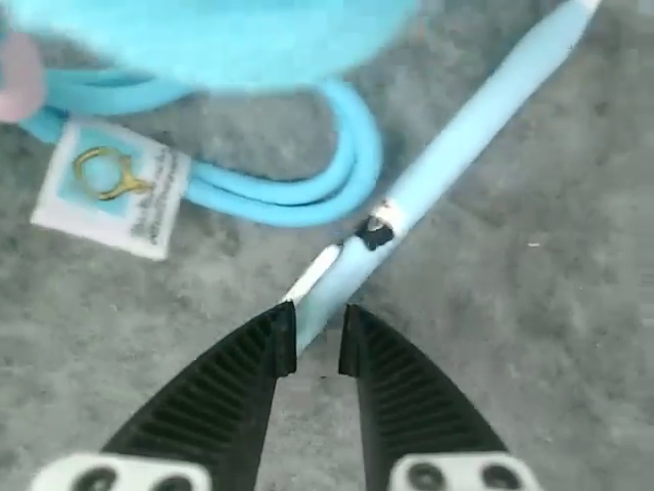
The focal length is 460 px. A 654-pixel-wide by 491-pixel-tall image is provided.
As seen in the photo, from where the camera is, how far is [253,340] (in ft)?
0.37

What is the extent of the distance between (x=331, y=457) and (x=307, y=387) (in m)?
0.03

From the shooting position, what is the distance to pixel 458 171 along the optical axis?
0.407ft

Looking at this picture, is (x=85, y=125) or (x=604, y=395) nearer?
(x=85, y=125)

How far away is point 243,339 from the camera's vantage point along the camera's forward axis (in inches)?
4.44

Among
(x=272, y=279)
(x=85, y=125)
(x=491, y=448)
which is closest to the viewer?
(x=491, y=448)

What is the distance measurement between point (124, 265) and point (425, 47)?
0.10 metres

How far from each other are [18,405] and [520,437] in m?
0.15

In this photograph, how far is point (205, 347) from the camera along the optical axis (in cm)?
13.7

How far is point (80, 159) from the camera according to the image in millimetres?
111

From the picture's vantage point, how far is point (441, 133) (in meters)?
0.12

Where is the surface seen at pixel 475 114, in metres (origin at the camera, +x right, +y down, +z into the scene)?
(0.036, -0.034, 0.119)

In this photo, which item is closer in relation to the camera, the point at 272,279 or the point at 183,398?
the point at 183,398

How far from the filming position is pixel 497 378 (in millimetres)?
139

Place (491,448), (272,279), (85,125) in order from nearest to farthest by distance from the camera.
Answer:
(491,448) → (85,125) → (272,279)

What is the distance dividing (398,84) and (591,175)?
59 millimetres

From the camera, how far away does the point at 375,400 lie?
97mm

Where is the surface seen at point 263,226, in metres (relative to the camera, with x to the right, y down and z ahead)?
(-0.021, -0.005, 0.130)

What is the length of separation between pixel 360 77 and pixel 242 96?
0.03m

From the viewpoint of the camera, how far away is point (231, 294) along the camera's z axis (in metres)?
0.13

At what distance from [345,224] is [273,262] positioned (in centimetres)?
2.4

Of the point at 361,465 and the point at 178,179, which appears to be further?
the point at 361,465

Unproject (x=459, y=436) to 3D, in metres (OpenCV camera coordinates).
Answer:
(0.023, 0.035, 0.086)
